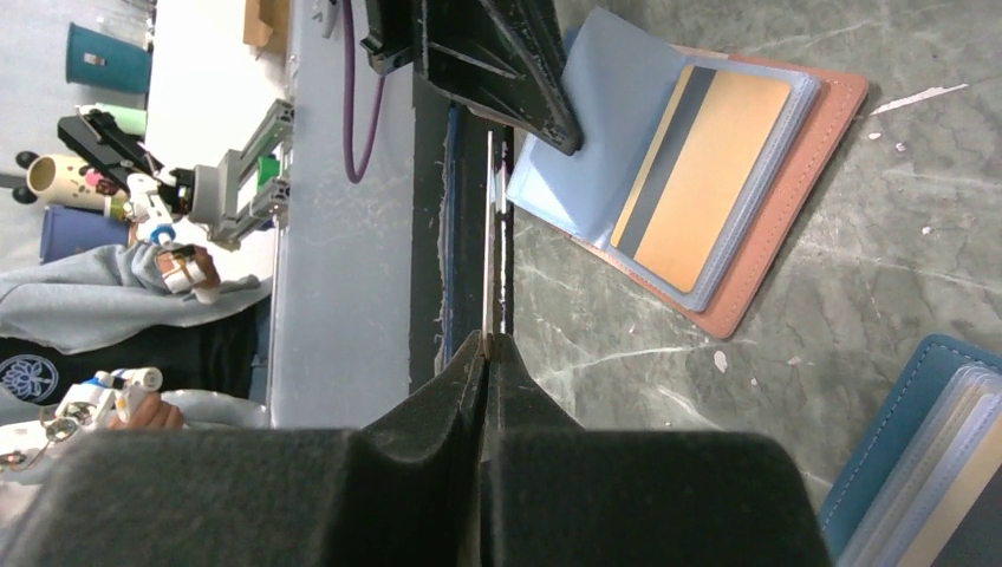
real length of the gold card at (724, 103) - 0.087 metres
the gold card at (724, 103) camera depth - 0.208 metres
